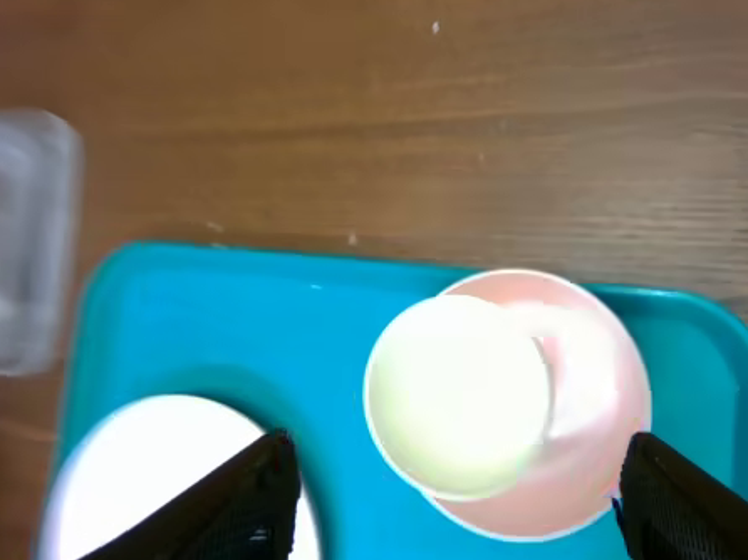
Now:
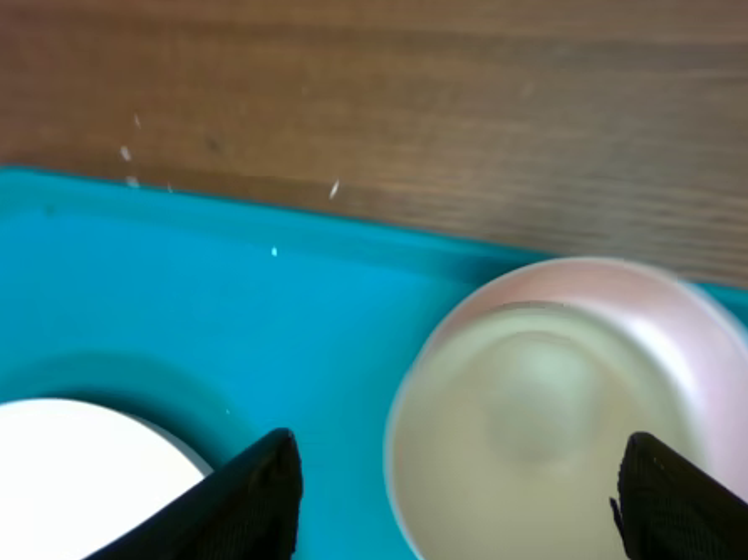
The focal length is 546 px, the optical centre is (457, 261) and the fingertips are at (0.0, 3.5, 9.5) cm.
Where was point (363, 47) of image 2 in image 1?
[366, 137]
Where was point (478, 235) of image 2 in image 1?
[454, 262]
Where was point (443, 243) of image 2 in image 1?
[427, 270]
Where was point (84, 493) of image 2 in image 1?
[199, 463]
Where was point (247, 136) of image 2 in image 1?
[290, 206]
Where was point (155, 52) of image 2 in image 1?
[228, 154]
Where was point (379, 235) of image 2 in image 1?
[382, 268]
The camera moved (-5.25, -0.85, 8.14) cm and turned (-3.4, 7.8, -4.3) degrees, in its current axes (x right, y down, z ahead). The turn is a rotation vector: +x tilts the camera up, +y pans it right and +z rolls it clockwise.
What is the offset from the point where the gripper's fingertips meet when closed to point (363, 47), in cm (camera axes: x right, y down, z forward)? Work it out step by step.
Same point in image 1: (366, 137)
Lens distortion: small
With the camera's turn undone = (366, 137) rotated by (3.4, -7.8, 4.3) degrees = (297, 88)
Parallax in x = 297 - 363 = -66 px
Pixels from centre = 297 - 457 = -160 px
Depth = (focal length × move right - pixels from centre × move ahead) / parallax = (546 × (-5.25) - (-160) × 8.14) / (-66) = (-2866.5 - (-1302.4)) / (-66) = -1564.1 / (-66) = 23.7 cm
Right of the camera = (x - centre x) × depth / focal length = (363 - 457) × 23.7 / 546 = -4.1 cm
Down from the camera = (y - centre y) × depth / focal length = (47 - 261) × 23.7 / 546 = -9.3 cm
From the fingertips = (right, down, depth) - fingertips = (-4.1, -9.3, 23.7) - (0.0, 3.5, 9.5) = (-4.1, -12.8, 14.2) cm
Between the fingers? no
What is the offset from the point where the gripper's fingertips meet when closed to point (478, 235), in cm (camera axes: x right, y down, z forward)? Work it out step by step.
Same point in image 1: (454, 262)
Lens distortion: small
With the camera's turn undone = (454, 262) rotated by (3.4, -7.8, 4.3) degrees = (380, 226)
Parallax in x = 380 - 478 = -98 px
Pixels from centre = 380 - 457 = -77 px
Depth = (focal length × move right - pixels from centre × move ahead) / parallax = (546 × (-5.25) - (-77) × 8.14) / (-98) = (-2866.5 - (-626.78)) / (-98) = -2239.72 / (-98) = 22.9 cm
Right of the camera = (x - centre x) × depth / focal length = (478 - 457) × 22.9 / 546 = 0.9 cm
Down from the camera = (y - centre y) × depth / focal length = (235 - 261) × 22.9 / 546 = -1.1 cm
From the fingertips = (right, down, depth) - fingertips = (0.9, -1.1, 22.9) - (0.0, 3.5, 9.5) = (0.9, -4.6, 13.4) cm
Between the fingers? no
